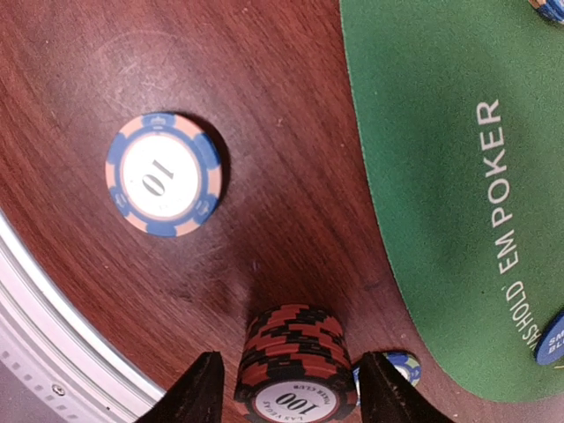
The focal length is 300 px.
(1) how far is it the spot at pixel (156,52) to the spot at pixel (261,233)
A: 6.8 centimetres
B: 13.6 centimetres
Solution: A
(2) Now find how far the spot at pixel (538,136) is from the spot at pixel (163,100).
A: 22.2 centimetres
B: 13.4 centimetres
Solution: B
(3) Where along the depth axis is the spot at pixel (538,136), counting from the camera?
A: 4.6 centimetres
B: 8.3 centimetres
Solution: B
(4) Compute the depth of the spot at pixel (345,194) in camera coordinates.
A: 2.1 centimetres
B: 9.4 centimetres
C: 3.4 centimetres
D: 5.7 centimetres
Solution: B
